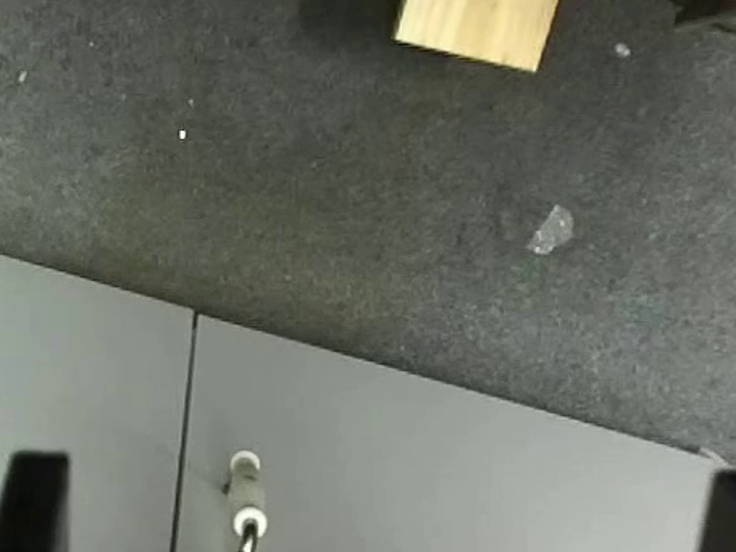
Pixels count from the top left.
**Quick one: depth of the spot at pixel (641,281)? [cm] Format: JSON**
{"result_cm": 137.5}

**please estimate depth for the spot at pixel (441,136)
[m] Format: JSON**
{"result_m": 1.324}

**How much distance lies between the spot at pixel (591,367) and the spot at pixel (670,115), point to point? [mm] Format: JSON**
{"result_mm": 277}

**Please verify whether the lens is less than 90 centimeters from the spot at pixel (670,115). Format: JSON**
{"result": false}

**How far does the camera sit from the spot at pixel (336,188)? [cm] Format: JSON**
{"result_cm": 131.6}

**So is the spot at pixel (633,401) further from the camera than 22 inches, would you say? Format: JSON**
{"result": true}

